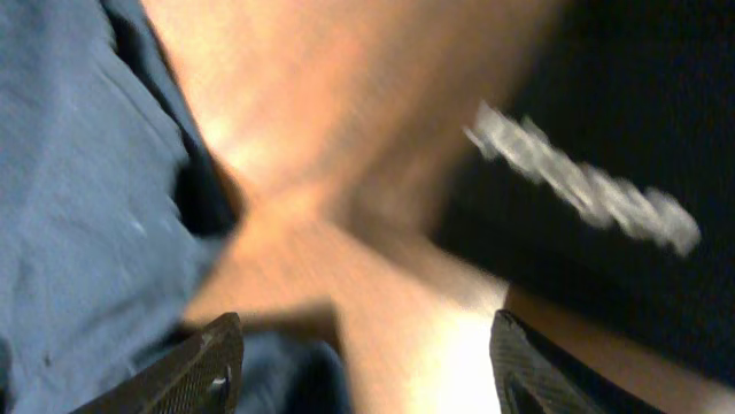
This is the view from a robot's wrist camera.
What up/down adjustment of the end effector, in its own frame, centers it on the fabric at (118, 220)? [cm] down: 2.2 cm
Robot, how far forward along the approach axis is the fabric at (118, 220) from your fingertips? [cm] approx. 11.1 cm
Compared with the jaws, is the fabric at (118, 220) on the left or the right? left
